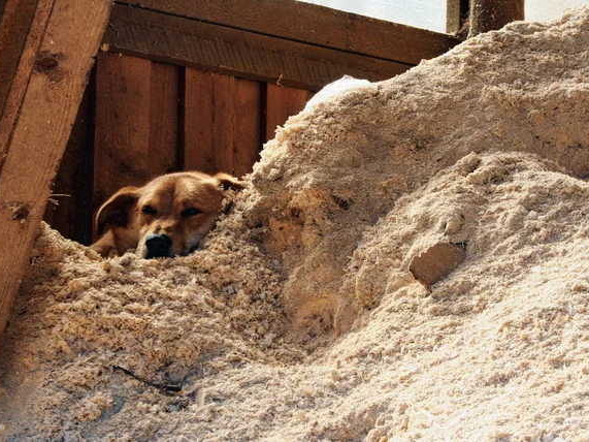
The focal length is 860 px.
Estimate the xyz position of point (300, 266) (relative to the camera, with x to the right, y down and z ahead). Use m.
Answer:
(0.02, 0.17, 3.18)

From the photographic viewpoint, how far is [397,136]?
132 inches

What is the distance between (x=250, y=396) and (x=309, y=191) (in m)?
1.06

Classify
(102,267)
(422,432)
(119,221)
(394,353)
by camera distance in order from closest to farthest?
(422,432) < (394,353) < (102,267) < (119,221)

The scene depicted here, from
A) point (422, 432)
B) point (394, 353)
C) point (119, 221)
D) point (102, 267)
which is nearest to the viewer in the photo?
point (422, 432)

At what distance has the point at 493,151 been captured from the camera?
308 cm

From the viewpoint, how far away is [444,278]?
2573 millimetres

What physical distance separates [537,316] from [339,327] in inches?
31.8

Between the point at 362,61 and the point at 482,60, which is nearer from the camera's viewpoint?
the point at 482,60

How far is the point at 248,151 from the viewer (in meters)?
4.97

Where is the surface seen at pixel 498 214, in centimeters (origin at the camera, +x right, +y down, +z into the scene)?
(64, -2, 269)

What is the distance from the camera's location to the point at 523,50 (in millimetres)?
3489

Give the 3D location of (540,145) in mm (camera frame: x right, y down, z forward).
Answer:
(895, -277, 3147)

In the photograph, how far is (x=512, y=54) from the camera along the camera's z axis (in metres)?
3.47

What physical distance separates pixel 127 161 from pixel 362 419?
2.83 metres

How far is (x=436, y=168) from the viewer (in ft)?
10.3

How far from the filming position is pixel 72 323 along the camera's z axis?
2679mm

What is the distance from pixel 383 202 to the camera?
317 centimetres

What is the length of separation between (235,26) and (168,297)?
2.37 m

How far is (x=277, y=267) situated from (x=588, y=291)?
4.58 ft

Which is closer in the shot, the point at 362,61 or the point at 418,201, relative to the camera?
the point at 418,201

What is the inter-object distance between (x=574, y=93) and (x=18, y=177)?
2.00 metres
